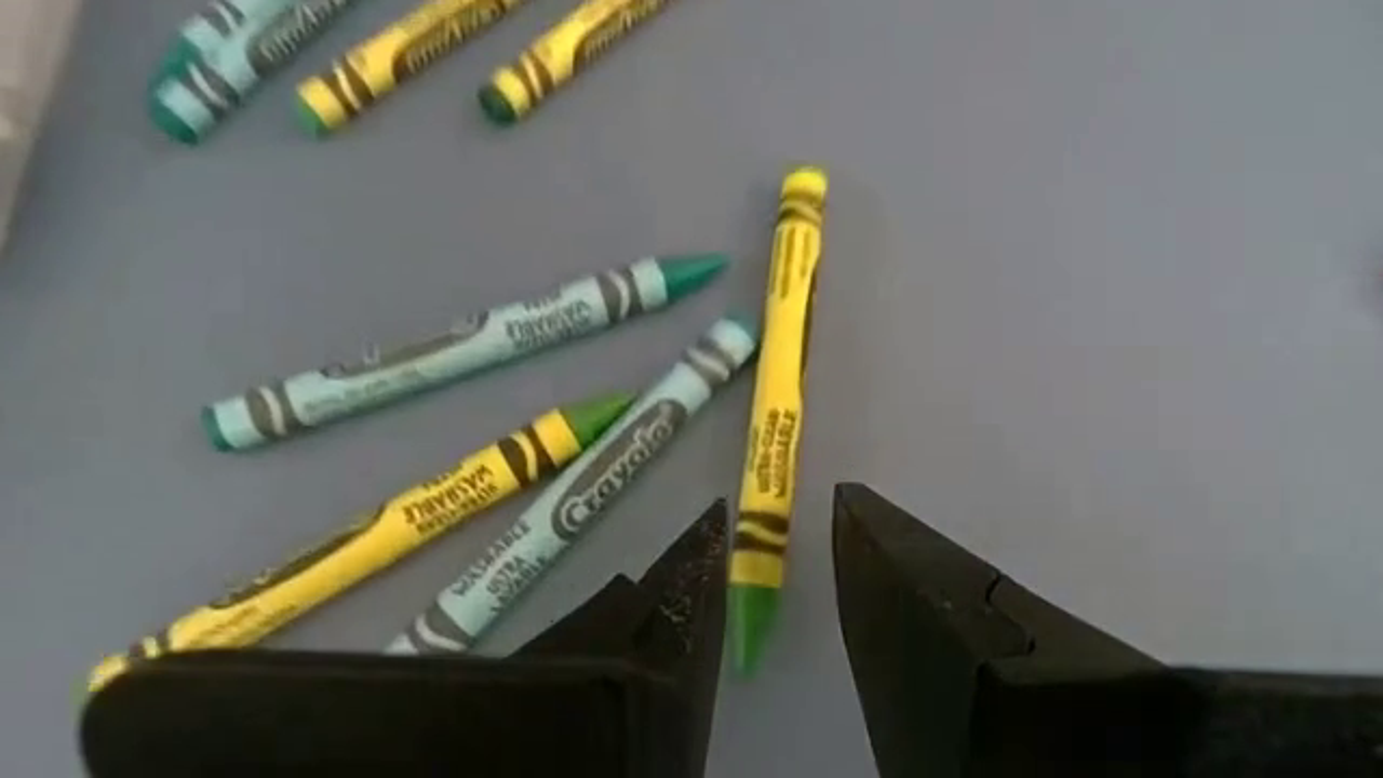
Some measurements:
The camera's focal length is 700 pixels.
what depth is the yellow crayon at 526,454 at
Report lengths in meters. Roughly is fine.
approximately 0.11 m

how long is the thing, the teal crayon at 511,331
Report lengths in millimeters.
approximately 93 mm

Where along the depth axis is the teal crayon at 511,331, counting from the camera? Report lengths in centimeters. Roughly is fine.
approximately 12 cm

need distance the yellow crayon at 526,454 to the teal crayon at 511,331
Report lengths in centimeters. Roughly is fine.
approximately 2 cm

